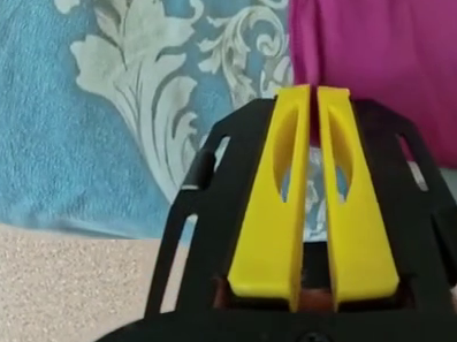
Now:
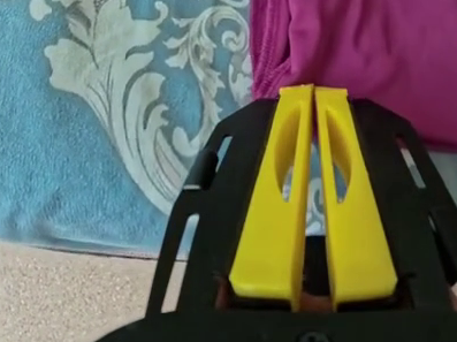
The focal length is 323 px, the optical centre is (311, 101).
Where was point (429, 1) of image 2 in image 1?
out of view
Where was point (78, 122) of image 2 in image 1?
[106, 127]
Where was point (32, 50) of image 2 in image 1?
[57, 46]
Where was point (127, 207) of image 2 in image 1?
[151, 212]
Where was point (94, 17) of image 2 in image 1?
[125, 12]
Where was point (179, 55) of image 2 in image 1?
[211, 59]
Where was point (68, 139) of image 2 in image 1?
[95, 144]
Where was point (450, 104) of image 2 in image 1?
out of view
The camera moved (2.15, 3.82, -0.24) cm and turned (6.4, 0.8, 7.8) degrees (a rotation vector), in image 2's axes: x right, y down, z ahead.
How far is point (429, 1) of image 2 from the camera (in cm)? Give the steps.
In image 1: out of view, so can't triangulate
Depth ≈ 41.6 cm
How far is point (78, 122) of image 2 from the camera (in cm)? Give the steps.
In image 1: (106, 127)
Lens distortion: too large to triangulate
Depth ≈ 16.8 cm
